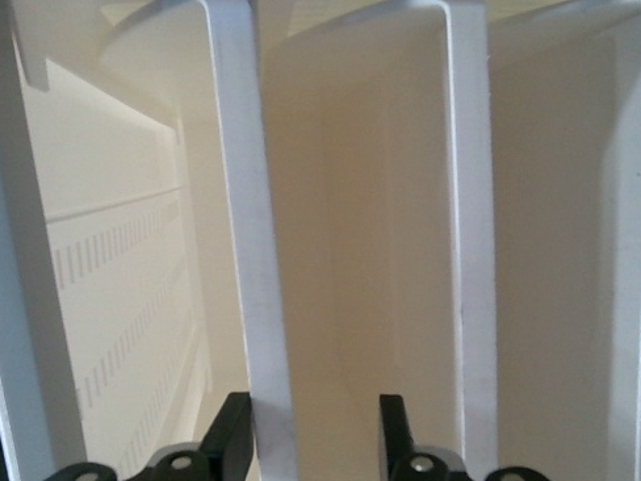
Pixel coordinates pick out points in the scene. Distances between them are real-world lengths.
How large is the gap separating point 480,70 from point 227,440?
0.124m

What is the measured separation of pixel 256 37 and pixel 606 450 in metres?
0.196

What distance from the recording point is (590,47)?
18.0cm

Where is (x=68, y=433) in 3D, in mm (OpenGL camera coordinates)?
(-73, -56, -150)

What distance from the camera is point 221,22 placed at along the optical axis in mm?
134

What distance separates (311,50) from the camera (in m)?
0.199

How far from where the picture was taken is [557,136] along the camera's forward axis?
0.680 feet

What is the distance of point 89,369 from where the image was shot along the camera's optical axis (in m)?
0.198

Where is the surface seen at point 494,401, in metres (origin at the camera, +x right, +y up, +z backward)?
(0.056, -0.052, -0.161)

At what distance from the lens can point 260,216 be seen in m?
0.140

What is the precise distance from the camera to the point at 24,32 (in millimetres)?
146

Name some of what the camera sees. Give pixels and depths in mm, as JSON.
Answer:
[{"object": "topmost drawer", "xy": [265, 256], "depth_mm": 142}]

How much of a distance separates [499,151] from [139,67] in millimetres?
170

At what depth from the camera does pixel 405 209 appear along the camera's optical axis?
21.6cm

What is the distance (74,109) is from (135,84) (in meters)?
0.051

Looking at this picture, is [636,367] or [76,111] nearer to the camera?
[636,367]

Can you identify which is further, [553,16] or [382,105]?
[382,105]

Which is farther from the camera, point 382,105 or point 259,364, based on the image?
point 382,105
